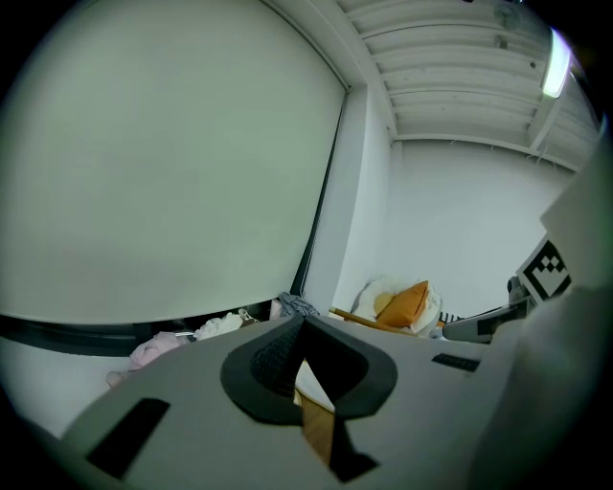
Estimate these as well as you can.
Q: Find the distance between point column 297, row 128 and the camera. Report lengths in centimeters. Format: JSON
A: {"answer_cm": 68.2}
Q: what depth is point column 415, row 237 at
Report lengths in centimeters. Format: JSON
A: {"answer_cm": 140.4}
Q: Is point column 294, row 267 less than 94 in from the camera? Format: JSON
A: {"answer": true}
